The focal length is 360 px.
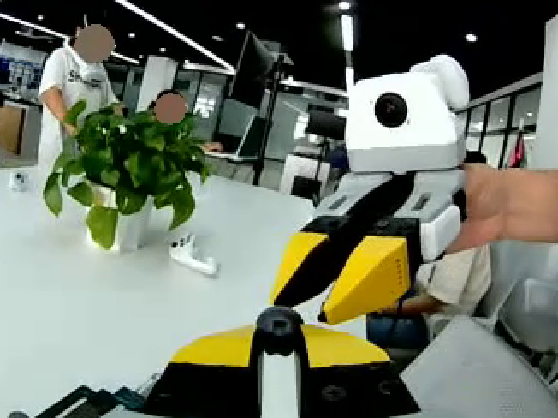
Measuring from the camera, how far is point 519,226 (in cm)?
27.6

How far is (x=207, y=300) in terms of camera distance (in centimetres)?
60.3

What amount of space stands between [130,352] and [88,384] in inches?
3.48

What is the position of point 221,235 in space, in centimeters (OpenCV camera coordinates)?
(-15.7, 7.4, 97.4)

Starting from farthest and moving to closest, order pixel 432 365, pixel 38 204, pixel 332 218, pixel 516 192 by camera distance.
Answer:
pixel 38 204 → pixel 432 365 → pixel 516 192 → pixel 332 218

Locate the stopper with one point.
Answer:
(274,329)

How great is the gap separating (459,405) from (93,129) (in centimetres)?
68.7

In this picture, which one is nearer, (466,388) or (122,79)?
(466,388)

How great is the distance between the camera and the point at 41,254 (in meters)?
0.55

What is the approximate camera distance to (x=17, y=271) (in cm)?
46.3

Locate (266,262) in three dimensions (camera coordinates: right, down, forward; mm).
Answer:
(-30, 130, 857)

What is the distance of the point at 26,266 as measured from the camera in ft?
1.60

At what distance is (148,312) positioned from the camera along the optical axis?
1.660 ft

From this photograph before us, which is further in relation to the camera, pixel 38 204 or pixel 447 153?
pixel 38 204

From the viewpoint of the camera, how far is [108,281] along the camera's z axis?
55.1 cm

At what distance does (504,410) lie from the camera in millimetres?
233

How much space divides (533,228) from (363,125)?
20.6 centimetres

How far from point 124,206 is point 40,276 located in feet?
0.66
